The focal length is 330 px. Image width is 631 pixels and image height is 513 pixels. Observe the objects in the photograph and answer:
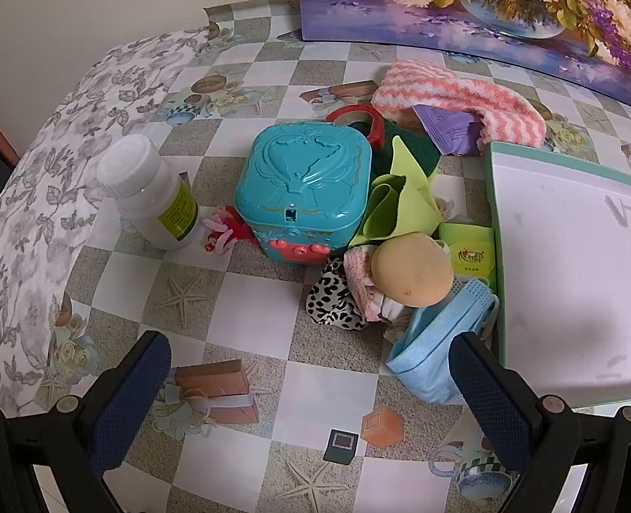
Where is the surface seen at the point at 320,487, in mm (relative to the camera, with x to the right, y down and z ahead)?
(5, 163, 191)

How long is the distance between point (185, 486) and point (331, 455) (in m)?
0.116

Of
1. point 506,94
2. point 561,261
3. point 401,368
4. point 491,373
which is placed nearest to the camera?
point 491,373

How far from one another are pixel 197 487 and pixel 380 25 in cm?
55.8

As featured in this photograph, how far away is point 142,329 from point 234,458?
0.132m

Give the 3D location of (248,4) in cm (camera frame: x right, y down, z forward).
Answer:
(-10.7, -40.3, 40.8)

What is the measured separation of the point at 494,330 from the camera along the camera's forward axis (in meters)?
0.214

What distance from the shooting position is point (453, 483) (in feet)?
0.592

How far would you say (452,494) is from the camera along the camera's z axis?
0.176 meters

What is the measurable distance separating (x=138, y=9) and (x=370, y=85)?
20.83 inches

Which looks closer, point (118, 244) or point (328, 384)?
point (328, 384)

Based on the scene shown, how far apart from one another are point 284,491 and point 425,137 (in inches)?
12.20

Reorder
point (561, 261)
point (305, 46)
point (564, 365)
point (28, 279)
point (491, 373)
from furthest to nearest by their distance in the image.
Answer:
point (305, 46) → point (28, 279) → point (561, 261) → point (564, 365) → point (491, 373)

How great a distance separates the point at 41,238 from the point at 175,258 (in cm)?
22.3

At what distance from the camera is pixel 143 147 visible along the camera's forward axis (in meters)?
0.203

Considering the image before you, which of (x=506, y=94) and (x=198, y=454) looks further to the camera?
(x=506, y=94)

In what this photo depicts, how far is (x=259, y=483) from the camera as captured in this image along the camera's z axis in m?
0.194

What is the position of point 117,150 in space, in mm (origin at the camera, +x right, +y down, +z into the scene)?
(-149, -78, 205)

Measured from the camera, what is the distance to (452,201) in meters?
0.276

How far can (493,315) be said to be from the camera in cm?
20.3

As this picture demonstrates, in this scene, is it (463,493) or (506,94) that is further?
(506,94)

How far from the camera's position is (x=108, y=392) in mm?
68

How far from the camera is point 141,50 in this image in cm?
48.4
